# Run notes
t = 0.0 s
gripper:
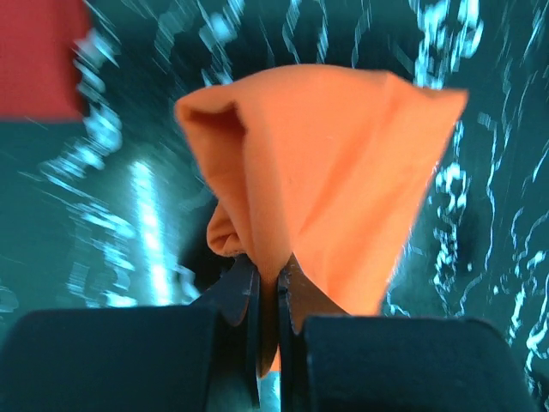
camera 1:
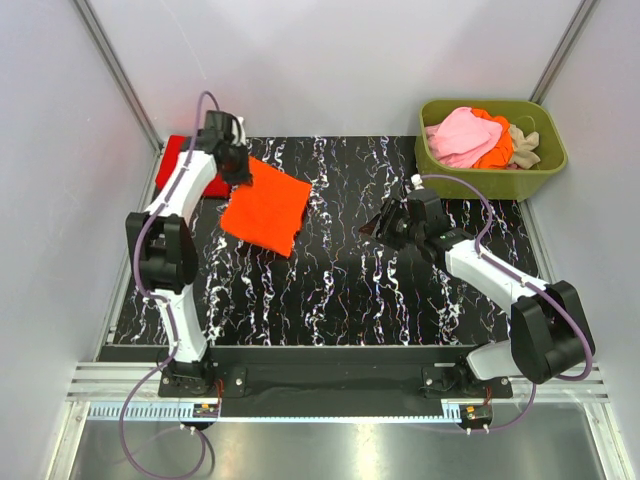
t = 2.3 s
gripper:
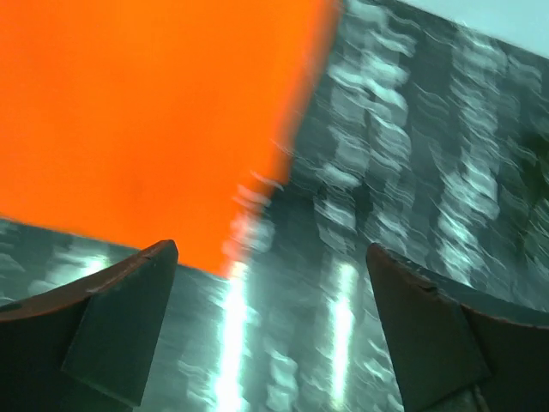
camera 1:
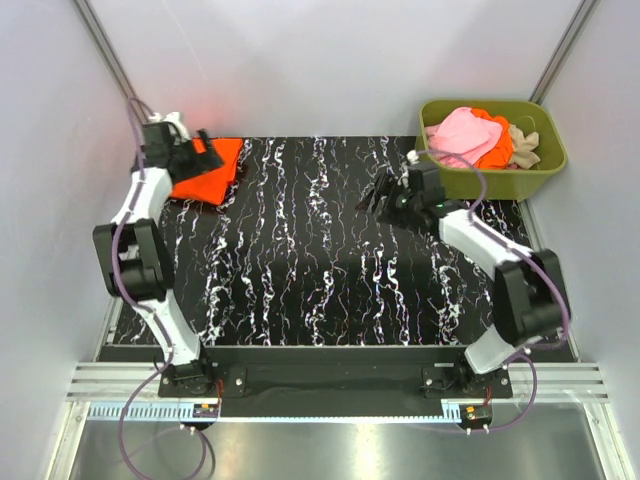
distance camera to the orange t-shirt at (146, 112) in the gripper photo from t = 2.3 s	25.2 cm
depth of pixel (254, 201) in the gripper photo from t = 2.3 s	29.4 cm
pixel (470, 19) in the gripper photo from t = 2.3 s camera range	37.9 cm
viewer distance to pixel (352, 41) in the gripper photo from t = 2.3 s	33.6 cm
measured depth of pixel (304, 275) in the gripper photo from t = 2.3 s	31.7 cm
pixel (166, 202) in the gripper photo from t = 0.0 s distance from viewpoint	25.9 cm
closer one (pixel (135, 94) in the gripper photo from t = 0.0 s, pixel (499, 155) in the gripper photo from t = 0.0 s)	pixel (135, 94) in the gripper photo from t = 0.0 s
